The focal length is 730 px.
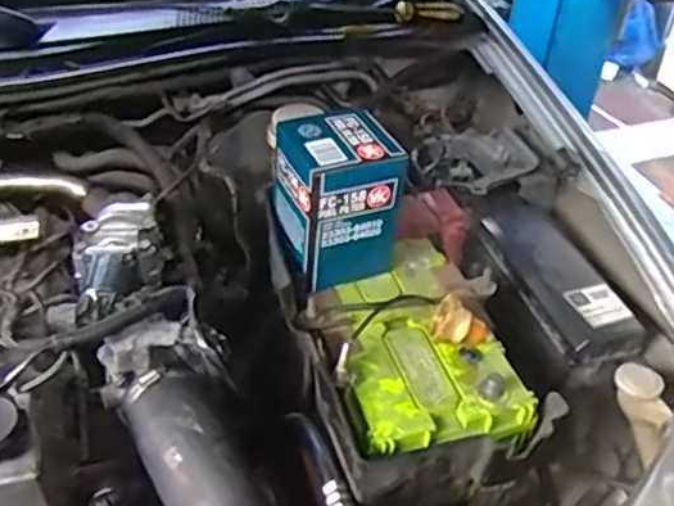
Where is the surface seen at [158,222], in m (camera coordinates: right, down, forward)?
(-0.203, -0.034, 0.824)

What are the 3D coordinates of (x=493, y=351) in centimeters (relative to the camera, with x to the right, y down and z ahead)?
(15.5, 9.7, 73.0)

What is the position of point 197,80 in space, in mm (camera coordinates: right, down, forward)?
(-180, -222, 931)

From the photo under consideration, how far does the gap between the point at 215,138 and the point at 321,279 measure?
0.33 meters

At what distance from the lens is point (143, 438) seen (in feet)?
2.16

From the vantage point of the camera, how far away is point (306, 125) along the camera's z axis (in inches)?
28.73

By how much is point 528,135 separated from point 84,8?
619 mm

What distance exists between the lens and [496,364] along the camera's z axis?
2.350 ft

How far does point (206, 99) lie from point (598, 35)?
1.51 meters

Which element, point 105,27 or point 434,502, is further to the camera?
point 105,27

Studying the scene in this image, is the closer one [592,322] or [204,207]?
[592,322]

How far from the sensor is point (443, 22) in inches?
41.60

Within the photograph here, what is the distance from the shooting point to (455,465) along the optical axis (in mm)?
670

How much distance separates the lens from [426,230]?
831mm

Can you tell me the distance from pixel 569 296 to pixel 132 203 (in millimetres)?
497

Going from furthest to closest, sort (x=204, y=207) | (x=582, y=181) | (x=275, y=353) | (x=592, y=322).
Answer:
(x=204, y=207) > (x=275, y=353) > (x=582, y=181) > (x=592, y=322)

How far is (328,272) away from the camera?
79.3 centimetres

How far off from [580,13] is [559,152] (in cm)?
133.0

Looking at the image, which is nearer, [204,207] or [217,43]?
[217,43]

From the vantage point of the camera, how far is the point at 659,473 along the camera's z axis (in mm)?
670

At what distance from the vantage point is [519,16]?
2.13 meters

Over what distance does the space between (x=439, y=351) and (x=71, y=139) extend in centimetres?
55.6

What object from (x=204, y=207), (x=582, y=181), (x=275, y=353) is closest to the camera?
(x=582, y=181)
